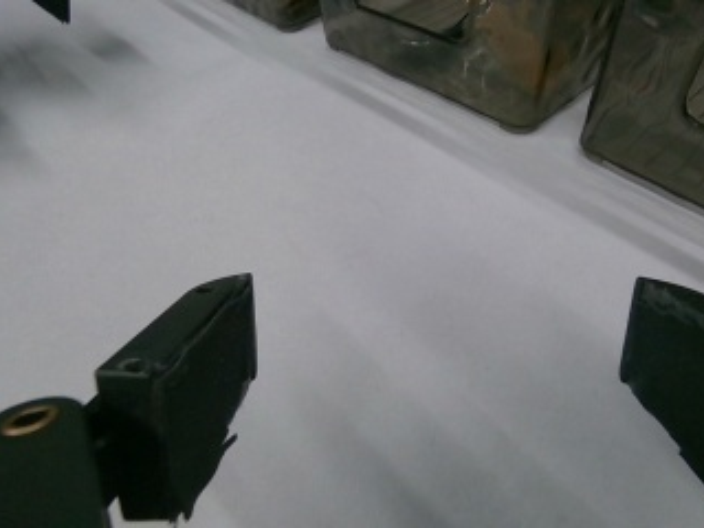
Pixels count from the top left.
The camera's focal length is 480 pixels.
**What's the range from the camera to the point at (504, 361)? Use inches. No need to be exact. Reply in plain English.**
The camera is separated from the point at (504, 361) by 6 in.

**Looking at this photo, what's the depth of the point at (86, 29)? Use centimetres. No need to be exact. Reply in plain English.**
In camera coordinates, the point at (86, 29) has a depth of 36 cm.

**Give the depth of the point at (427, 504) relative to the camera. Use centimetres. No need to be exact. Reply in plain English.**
From where the picture was taken, the point at (427, 504) is about 12 cm away.

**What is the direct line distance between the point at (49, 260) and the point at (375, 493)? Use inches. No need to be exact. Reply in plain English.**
The estimated distance from the point at (375, 493) to the point at (49, 260) is 6 in.

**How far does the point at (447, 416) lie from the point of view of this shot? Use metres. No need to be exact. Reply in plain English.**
In camera coordinates, the point at (447, 416) has a depth of 0.13 m.

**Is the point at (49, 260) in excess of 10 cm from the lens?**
Yes.

